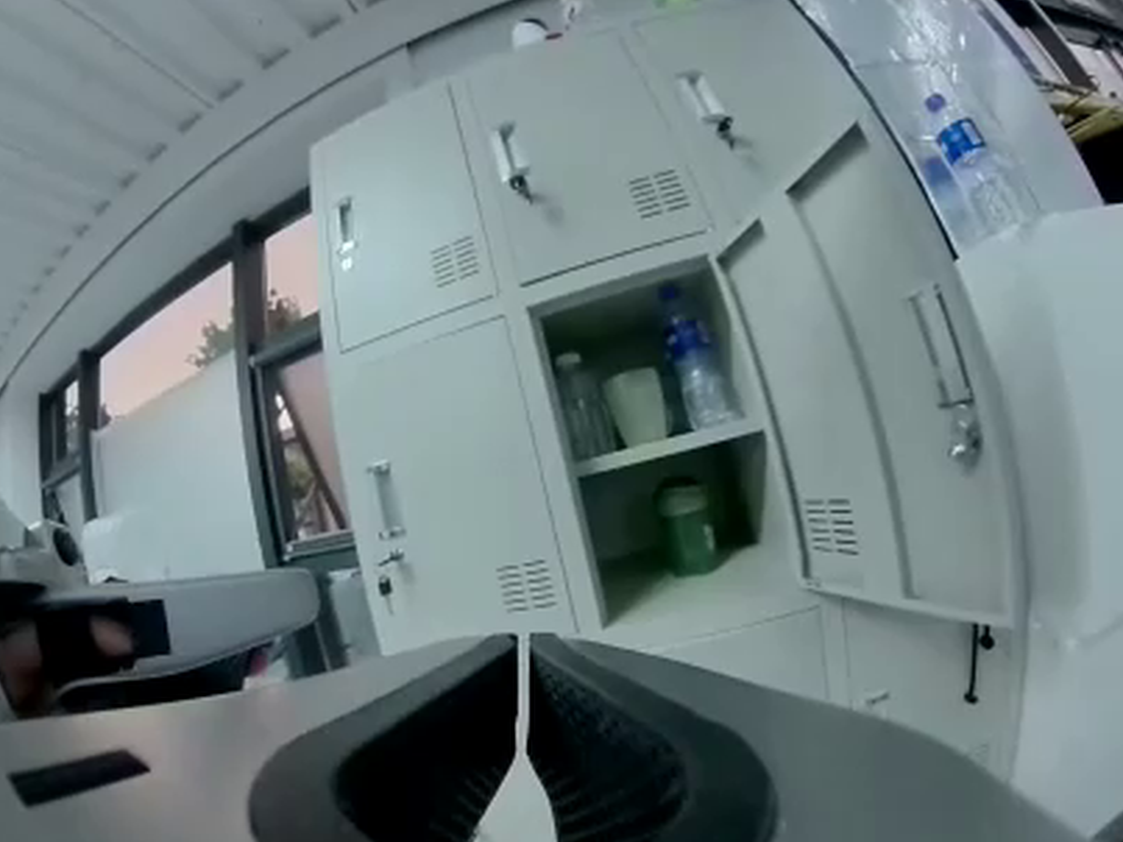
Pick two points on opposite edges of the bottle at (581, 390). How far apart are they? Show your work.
Real size ~ 17.1 cm
Endpoints: (573, 353), (596, 457)
Apparent size = sqrt((596 - 573)**2 + (457 - 353)**2) = 107 px
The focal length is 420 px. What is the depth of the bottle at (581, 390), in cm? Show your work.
Distance from the camera = focal length * real size / apparent size = 420 * 17.1 / 107 = 67.1 cm
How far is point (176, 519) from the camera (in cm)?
167.6
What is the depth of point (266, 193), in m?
1.530
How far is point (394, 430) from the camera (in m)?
0.568
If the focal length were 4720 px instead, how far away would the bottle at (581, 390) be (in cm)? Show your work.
Distance from the camera = focal length * real size / apparent size = 4720 * 17.1 / 107 = 754.3 cm
